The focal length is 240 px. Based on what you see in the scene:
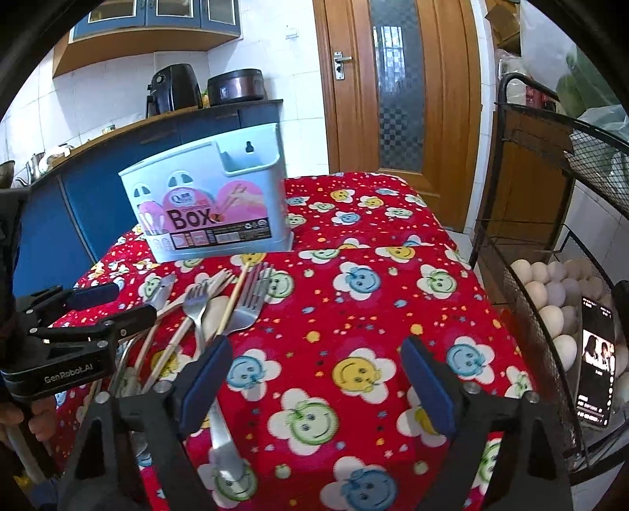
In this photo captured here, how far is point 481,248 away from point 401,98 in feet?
3.587

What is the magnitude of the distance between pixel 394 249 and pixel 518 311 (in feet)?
0.630

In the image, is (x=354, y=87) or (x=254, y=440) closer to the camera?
(x=254, y=440)

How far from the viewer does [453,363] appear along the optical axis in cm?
13.0

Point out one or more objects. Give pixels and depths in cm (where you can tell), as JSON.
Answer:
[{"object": "phone", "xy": [595, 365]}, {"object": "blue counter", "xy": [118, 165]}, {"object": "wooden door", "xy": [397, 86], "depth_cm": 92.8}]

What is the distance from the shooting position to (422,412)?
0.112 metres

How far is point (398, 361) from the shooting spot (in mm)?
141

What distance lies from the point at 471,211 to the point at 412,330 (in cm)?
139.7

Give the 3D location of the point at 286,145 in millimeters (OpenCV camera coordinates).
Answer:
(-180, -801, 1354)

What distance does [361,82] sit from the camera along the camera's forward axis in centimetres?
97.0

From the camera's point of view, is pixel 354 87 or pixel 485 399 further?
pixel 354 87

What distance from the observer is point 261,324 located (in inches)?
7.22

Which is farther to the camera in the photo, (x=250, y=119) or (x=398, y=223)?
(x=250, y=119)

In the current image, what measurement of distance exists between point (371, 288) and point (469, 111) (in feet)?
4.299

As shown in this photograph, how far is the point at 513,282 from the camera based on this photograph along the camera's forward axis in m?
0.230

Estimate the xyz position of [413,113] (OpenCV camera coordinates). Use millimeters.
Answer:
(521, -850, 995)

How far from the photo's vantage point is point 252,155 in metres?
0.245

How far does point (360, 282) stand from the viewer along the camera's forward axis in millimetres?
203
